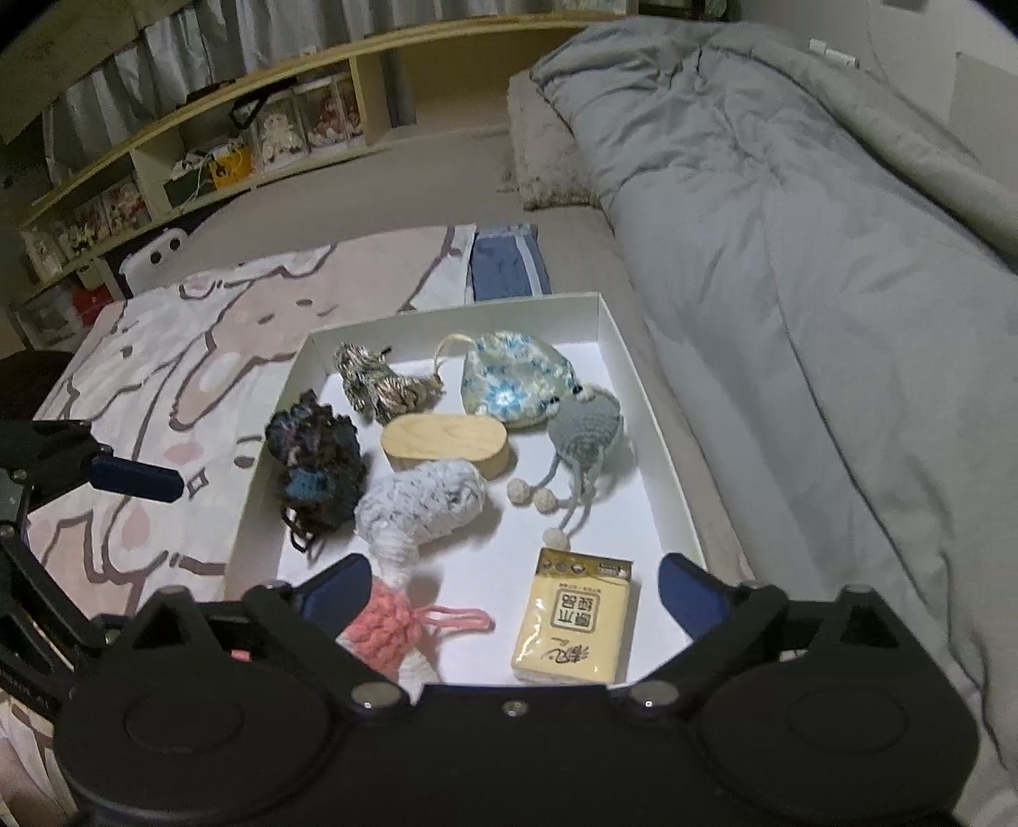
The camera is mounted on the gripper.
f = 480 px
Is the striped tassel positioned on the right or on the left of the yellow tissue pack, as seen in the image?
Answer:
Left.
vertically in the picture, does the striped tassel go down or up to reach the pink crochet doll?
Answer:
Down.
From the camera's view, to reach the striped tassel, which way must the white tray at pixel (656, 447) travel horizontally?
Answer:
Left.
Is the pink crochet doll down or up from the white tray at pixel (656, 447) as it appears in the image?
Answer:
Down.
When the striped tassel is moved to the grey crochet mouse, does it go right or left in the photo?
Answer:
Right.
